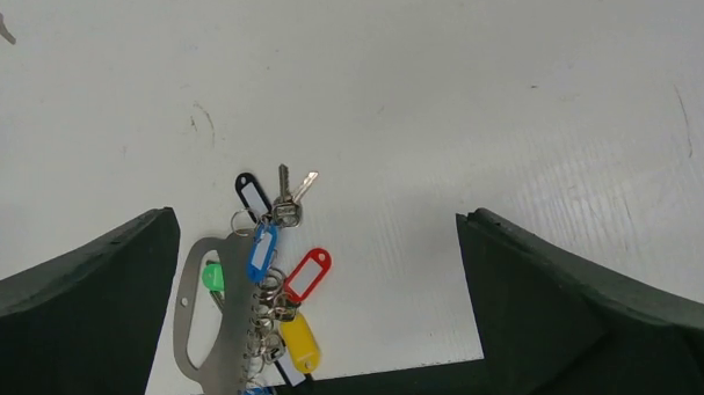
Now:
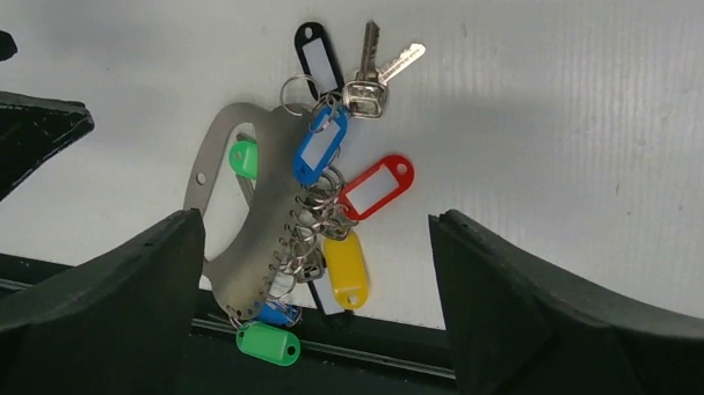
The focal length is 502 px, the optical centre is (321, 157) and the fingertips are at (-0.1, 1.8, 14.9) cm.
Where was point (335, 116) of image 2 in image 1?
[268, 229]
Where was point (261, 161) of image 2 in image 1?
[225, 275]
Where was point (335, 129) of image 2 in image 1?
[269, 237]
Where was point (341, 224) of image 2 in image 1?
[289, 308]
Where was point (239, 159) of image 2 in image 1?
[210, 278]
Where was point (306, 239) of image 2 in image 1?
[266, 324]
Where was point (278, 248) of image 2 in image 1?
[248, 339]
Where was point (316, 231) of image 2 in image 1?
[272, 317]
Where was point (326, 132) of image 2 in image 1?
[264, 241]
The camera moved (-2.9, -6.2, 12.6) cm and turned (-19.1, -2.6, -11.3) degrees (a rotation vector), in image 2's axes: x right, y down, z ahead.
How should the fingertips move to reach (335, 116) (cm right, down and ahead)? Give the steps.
Match in image 1: (268, 229)
Lens distortion: small
Without the rotation = (268, 229) rotated by (19.1, 2.6, 11.3) degrees = (294, 51)
Parallax in y = 51 - 116 = -65 px
Pixels from centre = 51 - 157 = -106 px
Depth = (focal length * move down - pixels from centre * move ahead) / parallax = (502 * (-6.2) - (-106) * 12.6) / (-65) = (-3112.4 - (-1335.6)) / (-65) = -1776.8 / (-65) = 27.3 cm
Right of the camera = (x - centre x) * depth / focal length = (335 - 321) * 27.3 / 502 = 0.8 cm
Down from the camera = (y - centre y) * depth / focal length = (116 - 157) * 27.3 / 502 = -2.2 cm
Offset = (right, down, depth) - fingertips = (0.8, -2.2, 27.3) - (-0.1, 1.8, 14.9) = (0.9, -4.0, 12.4) cm
Between the fingers? no
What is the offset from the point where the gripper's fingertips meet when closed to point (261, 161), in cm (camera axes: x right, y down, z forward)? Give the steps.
Match in image 1: (225, 275)
Lens distortion: small
Without the rotation = (225, 275) rotated by (19.1, 2.6, 11.3) degrees = (245, 88)
Parallax in y = 88 - 161 = -73 px
Pixels from centre = 88 - 157 = -69 px
Depth = (focal length * move down - pixels from centre * move ahead) / parallax = (502 * (-6.2) - (-69) * 12.6) / (-73) = (-3112.4 - (-869.4)) / (-73) = -2243 / (-73) = 30.7 cm
Right of the camera = (x - centre x) * depth / focal length = (261 - 321) * 30.7 / 502 = -3.7 cm
Down from the camera = (y - centre y) * depth / focal length = (161 - 157) * 30.7 / 502 = 0.2 cm
Offset = (right, down, depth) - fingertips = (-3.7, 0.2, 30.7) - (-0.1, 1.8, 14.9) = (-3.6, -1.6, 15.8) cm
Between the fingers? no
